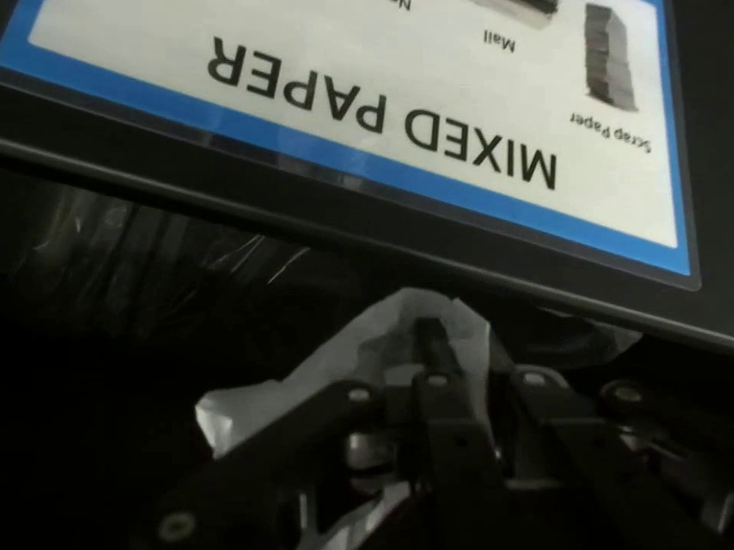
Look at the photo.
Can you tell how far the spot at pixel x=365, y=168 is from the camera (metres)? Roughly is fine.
The spot at pixel x=365, y=168 sits about 0.21 m away.
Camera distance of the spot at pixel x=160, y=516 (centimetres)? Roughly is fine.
9 cm.
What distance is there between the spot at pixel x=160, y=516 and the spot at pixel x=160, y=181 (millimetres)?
I get 120 mm.
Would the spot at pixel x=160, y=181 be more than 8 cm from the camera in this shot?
yes
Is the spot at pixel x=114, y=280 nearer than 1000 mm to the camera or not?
yes
